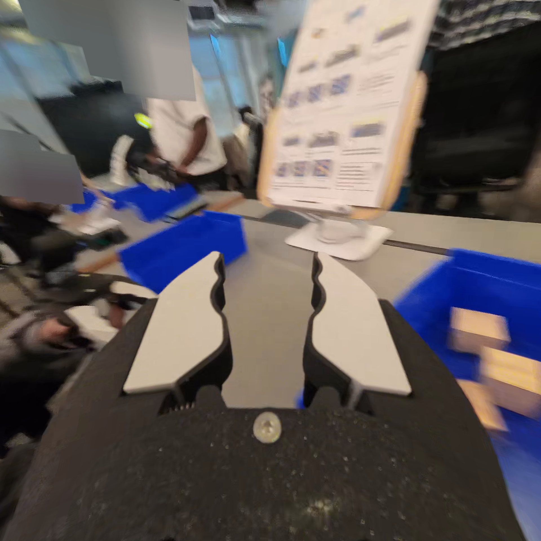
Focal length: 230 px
How long would a straight line from the stand at (342, 117) to the spot at pixel (219, 38) be? Reply in plain English.
roughly 241.3 inches
how far apart the spot at pixel (500, 206) and the spot at pixel (414, 66)
Reply in plain English.
Approximately 80.6 inches.
Could you estimate how far the stand at (342, 117) is from the camera? Reply in plain English.
The depth is 16.5 inches.
Please tell me the depth of the spot at pixel (219, 38) as seen from the camera. Reply in plain English.
It's 179.4 inches away.
Guess how far the spot at pixel (378, 132) is from the lens. Reply in plain English.
Maybe 14.8 inches.
Checking: how far is the spot at pixel (414, 66) from my camera right now? Reply in plain English.
13.3 inches or so.
